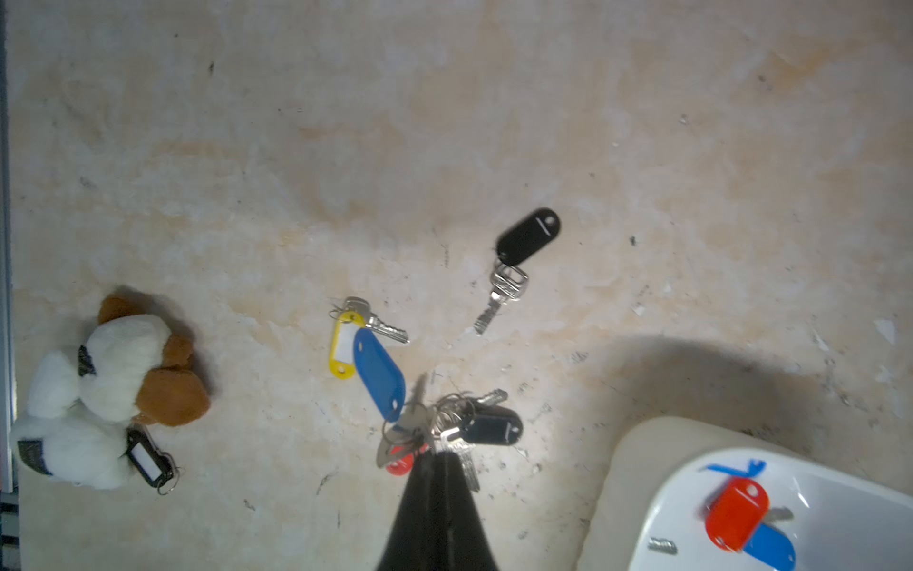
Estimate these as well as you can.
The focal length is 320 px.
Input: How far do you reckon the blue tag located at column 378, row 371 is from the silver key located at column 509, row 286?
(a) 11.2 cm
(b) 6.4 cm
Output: (a)
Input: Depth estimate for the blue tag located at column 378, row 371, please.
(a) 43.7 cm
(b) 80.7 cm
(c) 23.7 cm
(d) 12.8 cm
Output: (c)
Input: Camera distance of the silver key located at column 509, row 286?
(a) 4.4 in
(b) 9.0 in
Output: (b)
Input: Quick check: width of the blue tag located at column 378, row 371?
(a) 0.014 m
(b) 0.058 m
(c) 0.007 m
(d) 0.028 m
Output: (d)
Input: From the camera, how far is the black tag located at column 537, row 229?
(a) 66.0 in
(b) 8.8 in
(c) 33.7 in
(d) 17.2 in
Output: (b)
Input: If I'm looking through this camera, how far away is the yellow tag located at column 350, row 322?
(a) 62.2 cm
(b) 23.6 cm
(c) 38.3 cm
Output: (b)
